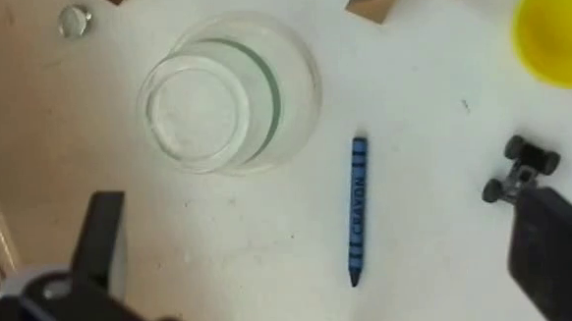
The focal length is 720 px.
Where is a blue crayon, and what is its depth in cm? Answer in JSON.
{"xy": [360, 140], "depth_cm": 39.7}
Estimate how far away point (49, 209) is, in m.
0.456
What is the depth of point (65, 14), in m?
0.433
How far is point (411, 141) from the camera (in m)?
0.395
